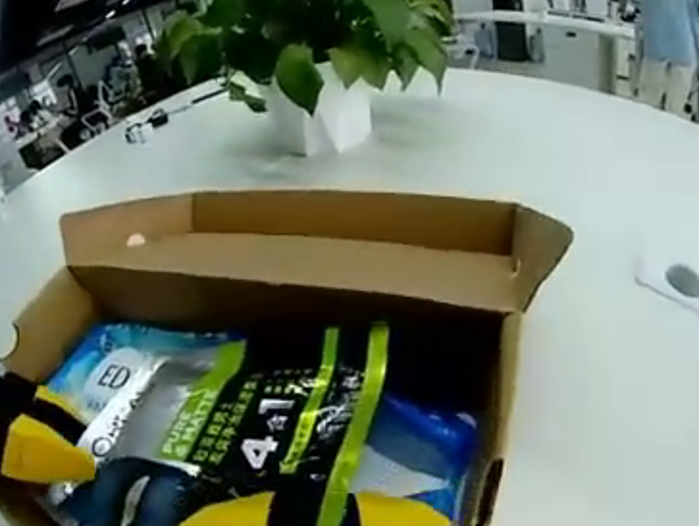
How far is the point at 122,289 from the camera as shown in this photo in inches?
9.22

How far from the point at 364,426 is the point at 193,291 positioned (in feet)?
0.403

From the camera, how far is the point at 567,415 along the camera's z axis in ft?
0.640

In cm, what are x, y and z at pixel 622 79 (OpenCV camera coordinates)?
(218.8, -152.9, 246.1)

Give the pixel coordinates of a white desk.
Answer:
(696, 440)

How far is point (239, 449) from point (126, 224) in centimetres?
22.7

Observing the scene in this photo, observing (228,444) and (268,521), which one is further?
(228,444)

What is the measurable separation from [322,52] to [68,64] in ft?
20.482

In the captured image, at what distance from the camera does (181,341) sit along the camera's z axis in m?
0.227

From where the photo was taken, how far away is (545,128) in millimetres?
523

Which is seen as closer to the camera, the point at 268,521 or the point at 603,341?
the point at 268,521

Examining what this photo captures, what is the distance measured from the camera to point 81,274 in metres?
0.242

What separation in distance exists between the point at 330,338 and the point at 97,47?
652.9 cm

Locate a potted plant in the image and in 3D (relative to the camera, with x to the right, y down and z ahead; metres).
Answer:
(310, 26), at (-0.035, -0.262, 0.391)

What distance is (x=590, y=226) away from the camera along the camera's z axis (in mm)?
327

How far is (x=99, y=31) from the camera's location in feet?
14.655

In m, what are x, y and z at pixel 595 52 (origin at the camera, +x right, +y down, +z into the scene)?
(1.656, -1.451, 2.083)

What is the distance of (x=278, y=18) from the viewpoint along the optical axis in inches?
14.89

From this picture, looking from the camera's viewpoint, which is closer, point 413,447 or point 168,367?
point 413,447
